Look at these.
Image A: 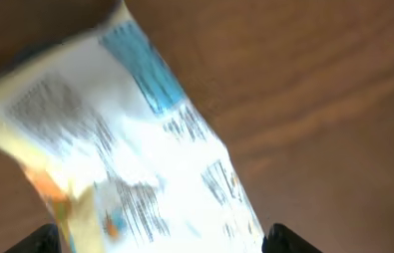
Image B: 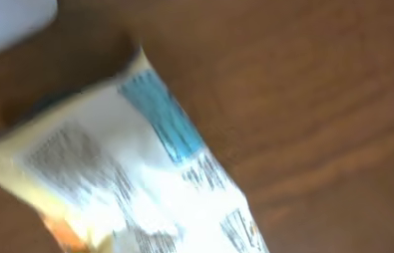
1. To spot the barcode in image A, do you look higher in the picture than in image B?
yes
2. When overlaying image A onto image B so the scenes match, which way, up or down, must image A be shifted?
down
